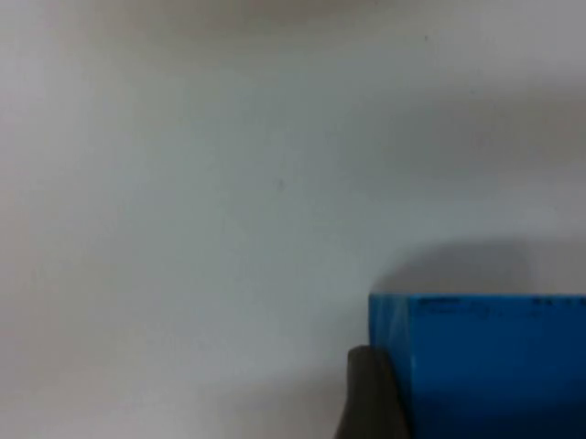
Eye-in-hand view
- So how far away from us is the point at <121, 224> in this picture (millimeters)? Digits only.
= 150
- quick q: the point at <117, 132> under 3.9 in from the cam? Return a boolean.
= False
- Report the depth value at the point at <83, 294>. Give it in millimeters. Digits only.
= 149
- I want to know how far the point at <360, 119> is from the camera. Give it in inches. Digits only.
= 6.0
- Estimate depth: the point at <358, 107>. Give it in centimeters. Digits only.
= 15.4
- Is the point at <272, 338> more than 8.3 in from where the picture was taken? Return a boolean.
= False
